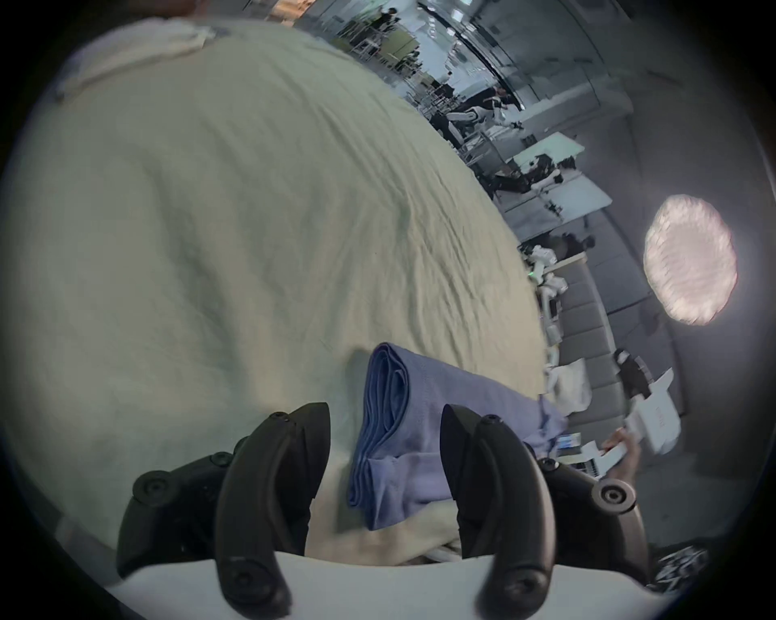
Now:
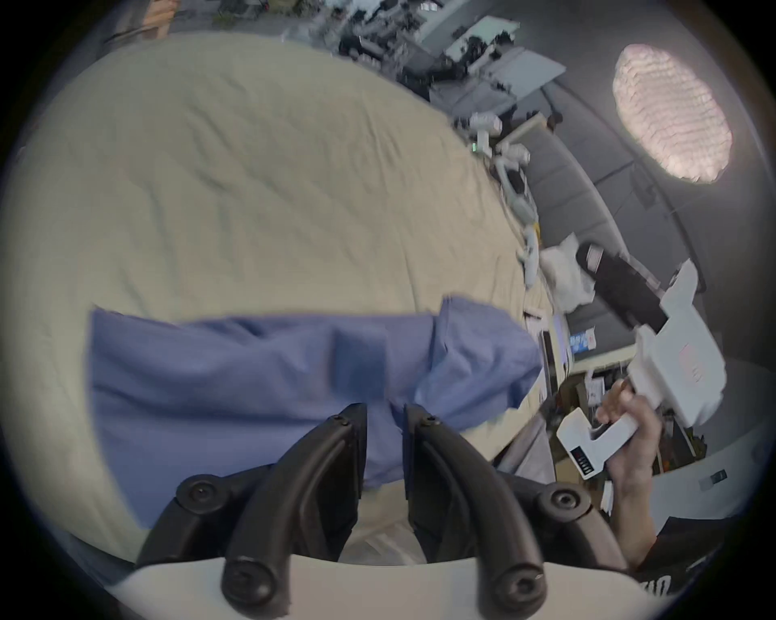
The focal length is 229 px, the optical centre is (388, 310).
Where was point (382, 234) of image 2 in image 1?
[510, 350]
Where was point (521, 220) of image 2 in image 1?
[549, 341]
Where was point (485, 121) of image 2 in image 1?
[545, 255]
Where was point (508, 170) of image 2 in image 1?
[550, 298]
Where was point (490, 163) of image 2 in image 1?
[537, 288]
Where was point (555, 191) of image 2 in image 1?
[577, 320]
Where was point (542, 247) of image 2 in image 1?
[558, 364]
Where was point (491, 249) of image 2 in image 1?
[535, 363]
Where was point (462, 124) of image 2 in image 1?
[525, 251]
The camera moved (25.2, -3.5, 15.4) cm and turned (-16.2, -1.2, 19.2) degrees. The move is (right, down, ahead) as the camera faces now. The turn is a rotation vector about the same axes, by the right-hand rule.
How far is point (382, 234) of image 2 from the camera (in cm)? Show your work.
In image 1: (510, 350)
Lens distortion: too large to triangulate
Depth ≈ 24.8 cm
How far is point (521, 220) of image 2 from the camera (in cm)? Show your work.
In image 1: (549, 341)
Lens distortion: too large to triangulate
Depth ≈ 69.9 cm
